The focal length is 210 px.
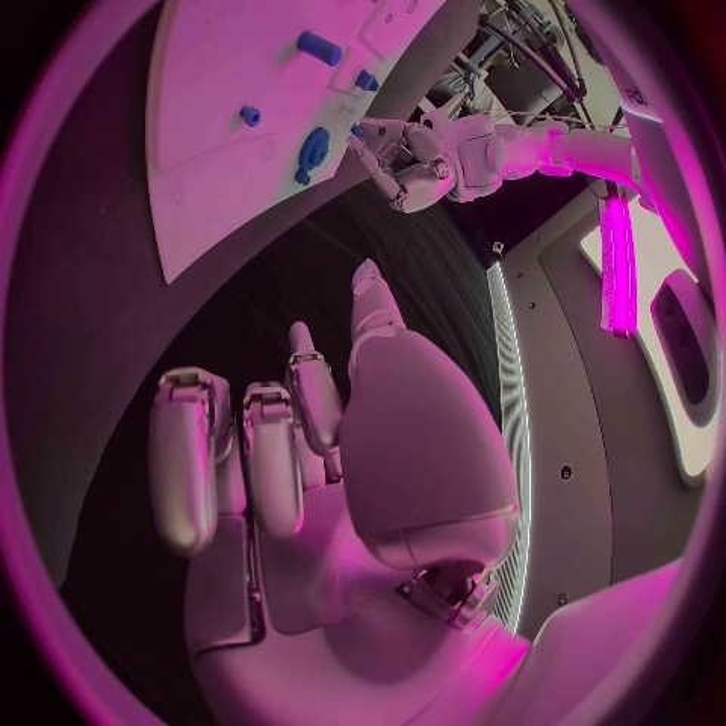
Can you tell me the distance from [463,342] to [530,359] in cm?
90.2

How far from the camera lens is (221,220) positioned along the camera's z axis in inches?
7.64

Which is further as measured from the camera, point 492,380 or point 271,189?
point 492,380

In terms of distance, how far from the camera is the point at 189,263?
0.611 ft

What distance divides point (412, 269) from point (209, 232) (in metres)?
1.180

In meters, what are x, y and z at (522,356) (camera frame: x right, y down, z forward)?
(1.638, -0.055, 1.630)

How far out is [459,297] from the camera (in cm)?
156.7

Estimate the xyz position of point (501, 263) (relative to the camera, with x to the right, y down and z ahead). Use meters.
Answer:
(2.124, -1.173, 2.429)

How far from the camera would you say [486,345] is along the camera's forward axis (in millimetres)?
1686

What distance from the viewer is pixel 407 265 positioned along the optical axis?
1173 mm

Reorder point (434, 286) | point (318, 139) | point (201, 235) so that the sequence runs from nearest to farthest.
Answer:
point (201, 235), point (318, 139), point (434, 286)

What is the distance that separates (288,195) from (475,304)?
1.995 metres

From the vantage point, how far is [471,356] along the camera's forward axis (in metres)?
1.394

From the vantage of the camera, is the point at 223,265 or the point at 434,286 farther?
the point at 434,286

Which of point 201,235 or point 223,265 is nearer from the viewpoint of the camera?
point 201,235

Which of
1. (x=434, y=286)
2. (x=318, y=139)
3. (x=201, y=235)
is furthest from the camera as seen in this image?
(x=434, y=286)

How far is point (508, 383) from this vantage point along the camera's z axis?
1602 mm

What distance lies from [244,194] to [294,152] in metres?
0.088

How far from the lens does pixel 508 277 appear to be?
2.195 m

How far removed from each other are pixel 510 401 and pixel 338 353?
166.9 centimetres

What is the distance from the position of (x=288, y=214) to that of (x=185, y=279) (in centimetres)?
22.1

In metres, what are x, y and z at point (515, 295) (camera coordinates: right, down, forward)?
(1.926, -0.661, 2.000)

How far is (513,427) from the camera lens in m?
1.349
